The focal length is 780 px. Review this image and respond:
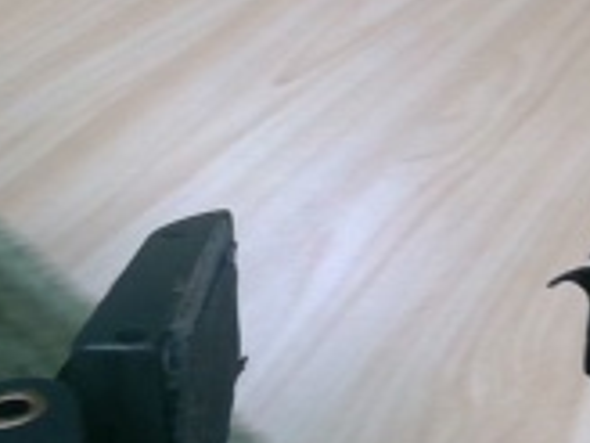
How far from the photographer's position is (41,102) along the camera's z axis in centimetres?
32.1

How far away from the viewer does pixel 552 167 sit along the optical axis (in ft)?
0.987

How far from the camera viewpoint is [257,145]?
30.8 centimetres

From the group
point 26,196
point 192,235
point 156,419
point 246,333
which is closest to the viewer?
point 156,419

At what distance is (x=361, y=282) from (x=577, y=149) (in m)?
0.107

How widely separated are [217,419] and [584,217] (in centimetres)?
23.0

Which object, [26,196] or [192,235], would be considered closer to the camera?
[192,235]

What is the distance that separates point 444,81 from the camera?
326 mm

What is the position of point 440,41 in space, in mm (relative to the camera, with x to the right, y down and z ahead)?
(63, -77, 338)

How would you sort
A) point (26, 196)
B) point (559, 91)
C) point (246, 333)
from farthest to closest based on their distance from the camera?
point (559, 91), point (26, 196), point (246, 333)

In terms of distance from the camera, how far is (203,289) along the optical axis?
92 mm

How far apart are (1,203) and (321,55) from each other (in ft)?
0.456

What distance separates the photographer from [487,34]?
34.0 centimetres

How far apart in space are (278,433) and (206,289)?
165 millimetres

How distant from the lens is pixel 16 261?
142mm

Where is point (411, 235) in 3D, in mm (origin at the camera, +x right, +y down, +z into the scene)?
(43, 6, 285)

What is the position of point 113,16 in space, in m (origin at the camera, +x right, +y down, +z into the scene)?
(-0.076, -0.086, 0.346)

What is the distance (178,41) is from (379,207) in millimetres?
115

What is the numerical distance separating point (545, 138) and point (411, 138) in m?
0.054

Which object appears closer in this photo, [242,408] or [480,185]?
[242,408]

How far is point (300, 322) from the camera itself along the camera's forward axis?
26.7cm

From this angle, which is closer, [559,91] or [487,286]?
[487,286]

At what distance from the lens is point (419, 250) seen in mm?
282
